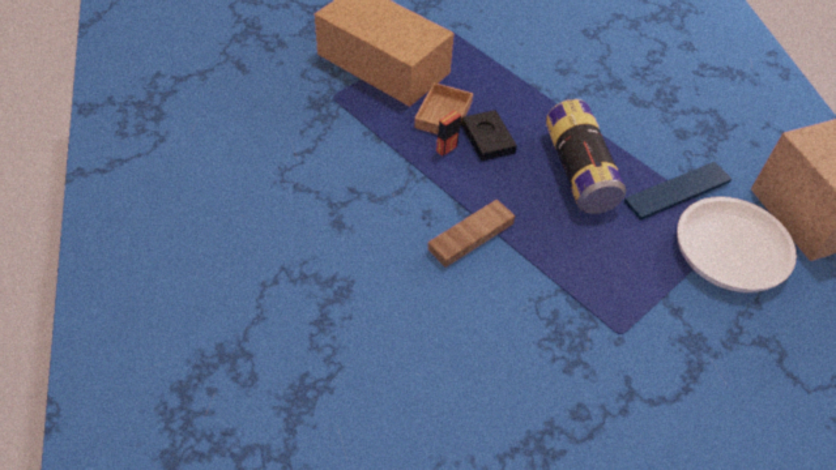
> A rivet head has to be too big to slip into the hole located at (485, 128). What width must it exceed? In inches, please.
0.9
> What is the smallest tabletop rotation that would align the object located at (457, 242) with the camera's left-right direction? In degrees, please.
39
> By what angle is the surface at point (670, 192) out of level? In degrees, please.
0
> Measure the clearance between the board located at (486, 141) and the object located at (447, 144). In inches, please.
0.7
